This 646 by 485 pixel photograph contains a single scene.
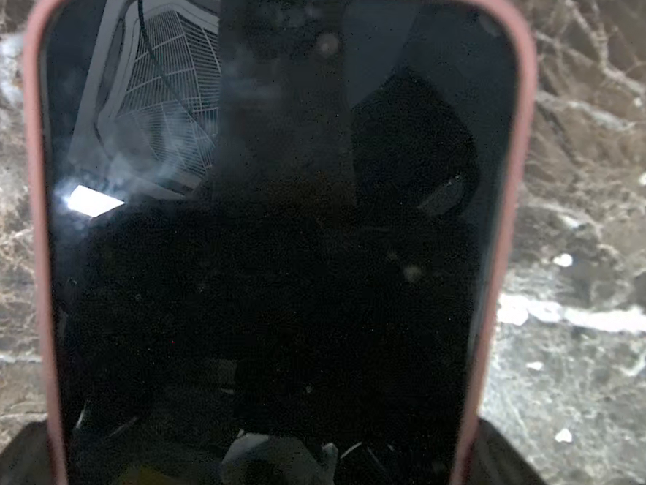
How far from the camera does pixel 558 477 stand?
178 millimetres

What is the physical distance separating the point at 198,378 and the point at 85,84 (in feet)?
0.175

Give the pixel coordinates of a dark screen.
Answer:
(264, 192)

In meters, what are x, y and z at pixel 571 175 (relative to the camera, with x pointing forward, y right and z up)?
(0.149, 0.069, 0.019)

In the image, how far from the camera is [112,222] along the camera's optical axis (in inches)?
3.23

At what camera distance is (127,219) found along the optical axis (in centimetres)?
8.2

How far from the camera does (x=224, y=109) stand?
0.259 feet

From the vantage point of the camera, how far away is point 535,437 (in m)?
0.173

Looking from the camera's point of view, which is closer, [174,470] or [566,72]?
[174,470]

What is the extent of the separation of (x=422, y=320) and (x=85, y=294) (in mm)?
60

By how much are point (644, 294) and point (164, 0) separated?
155 millimetres

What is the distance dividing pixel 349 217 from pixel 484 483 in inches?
1.82

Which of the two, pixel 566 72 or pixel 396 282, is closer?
pixel 396 282

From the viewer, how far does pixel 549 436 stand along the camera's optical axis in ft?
0.569

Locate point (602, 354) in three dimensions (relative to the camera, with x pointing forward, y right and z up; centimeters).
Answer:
(16.6, 8.1, -2.9)

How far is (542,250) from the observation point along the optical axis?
0.155 meters

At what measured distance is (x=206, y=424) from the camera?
0.096 meters

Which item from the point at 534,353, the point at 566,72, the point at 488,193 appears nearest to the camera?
the point at 488,193
